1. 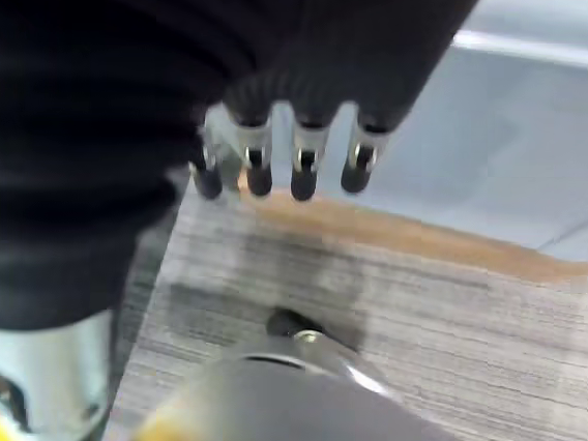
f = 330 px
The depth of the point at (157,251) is 636 mm.
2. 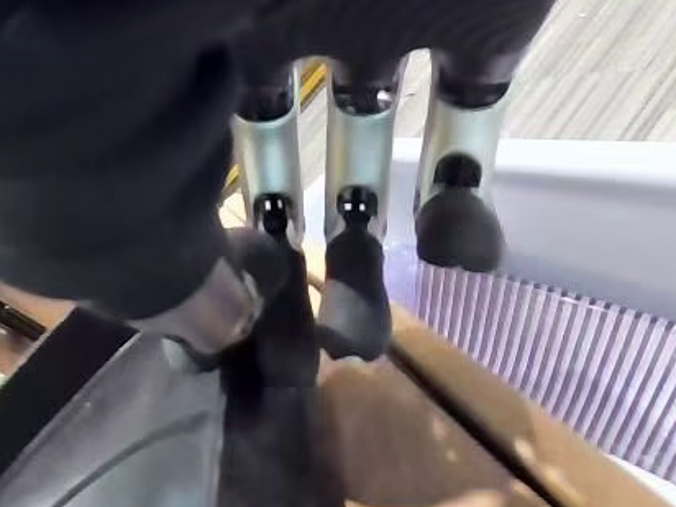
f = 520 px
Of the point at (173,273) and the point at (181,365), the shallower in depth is the point at (173,273).
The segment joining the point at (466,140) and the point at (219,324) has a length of 67 mm.
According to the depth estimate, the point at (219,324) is 99 mm from the camera.
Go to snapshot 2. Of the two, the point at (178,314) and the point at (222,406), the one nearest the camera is the point at (178,314).
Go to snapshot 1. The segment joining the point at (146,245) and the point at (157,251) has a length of 28 mm.
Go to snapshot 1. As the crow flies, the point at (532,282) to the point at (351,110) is 486 mm.
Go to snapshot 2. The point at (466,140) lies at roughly 119 mm from the camera.
